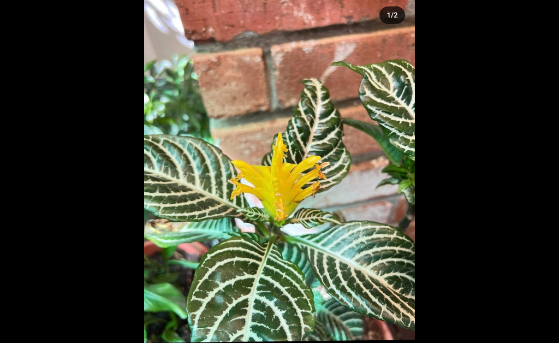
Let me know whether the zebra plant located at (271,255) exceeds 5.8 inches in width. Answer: Yes.
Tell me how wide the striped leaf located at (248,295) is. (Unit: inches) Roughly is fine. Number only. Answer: 3
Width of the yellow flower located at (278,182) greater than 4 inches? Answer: No.
